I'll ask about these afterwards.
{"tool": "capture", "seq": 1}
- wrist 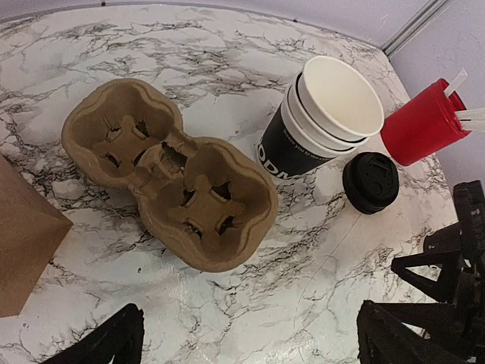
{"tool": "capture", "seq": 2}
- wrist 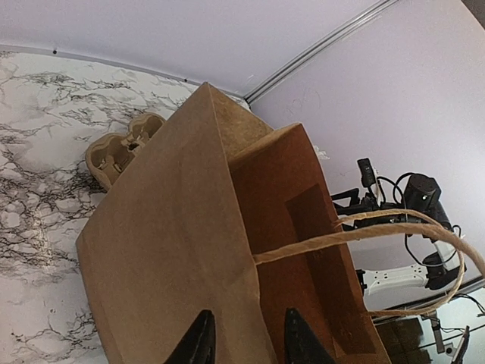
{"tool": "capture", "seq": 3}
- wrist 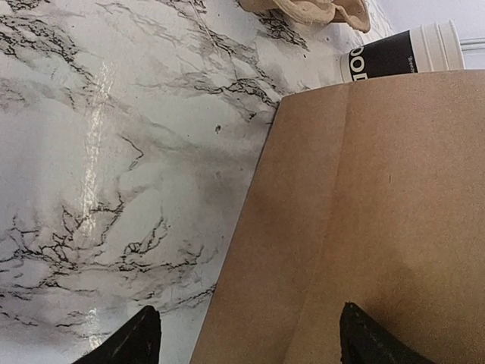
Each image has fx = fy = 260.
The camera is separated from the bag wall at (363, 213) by 11.1 cm.
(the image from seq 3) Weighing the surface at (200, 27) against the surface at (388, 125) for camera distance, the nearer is the surface at (388, 125).
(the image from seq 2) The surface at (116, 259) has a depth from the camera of 19.1 cm.
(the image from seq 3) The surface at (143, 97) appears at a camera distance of 11.9 cm.
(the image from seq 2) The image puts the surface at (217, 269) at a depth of 11.3 cm.
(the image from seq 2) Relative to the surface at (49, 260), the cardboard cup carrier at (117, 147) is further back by 14.0 cm.
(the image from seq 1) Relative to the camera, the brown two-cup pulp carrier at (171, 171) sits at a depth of 21.2 cm.
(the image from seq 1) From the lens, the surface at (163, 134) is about 24.4 cm away.
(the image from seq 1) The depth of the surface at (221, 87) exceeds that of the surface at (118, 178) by 14.1 cm.
